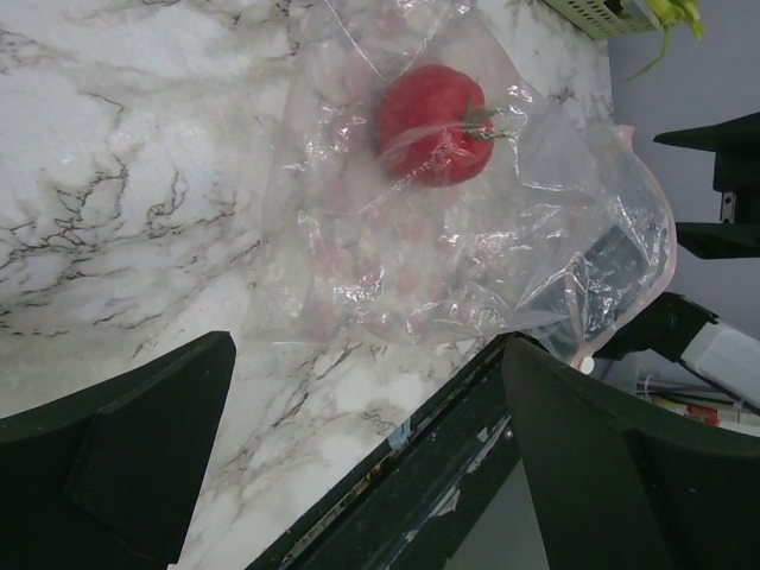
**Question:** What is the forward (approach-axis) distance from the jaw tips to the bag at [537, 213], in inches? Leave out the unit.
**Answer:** 5.6

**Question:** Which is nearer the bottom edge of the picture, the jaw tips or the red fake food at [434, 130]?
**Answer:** The jaw tips

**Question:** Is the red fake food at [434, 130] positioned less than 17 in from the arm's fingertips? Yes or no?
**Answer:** Yes

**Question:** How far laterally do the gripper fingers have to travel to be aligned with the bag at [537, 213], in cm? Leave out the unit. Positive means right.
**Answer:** +10.3

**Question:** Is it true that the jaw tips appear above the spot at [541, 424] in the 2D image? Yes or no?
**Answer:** Yes

